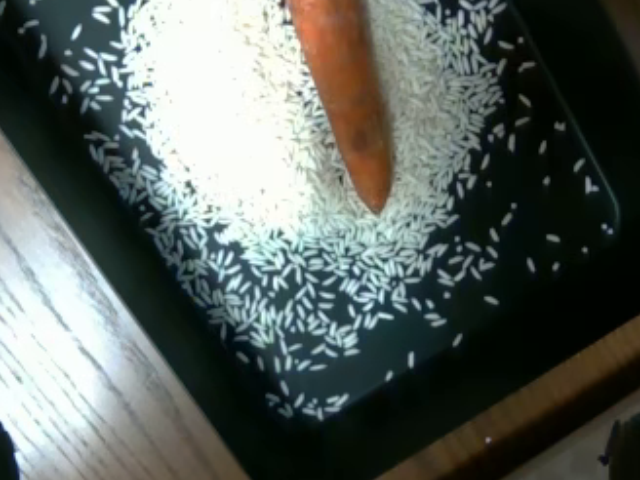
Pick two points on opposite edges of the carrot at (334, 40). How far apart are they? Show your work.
Physical size ≈ 2.4 cm
Edges: (303, 47), (370, 33)
Size in the image = √((370 - 303)² + (47 - 33)²) = 68 px
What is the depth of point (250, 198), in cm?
24.5
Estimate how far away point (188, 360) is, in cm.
24.0
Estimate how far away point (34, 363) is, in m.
0.253
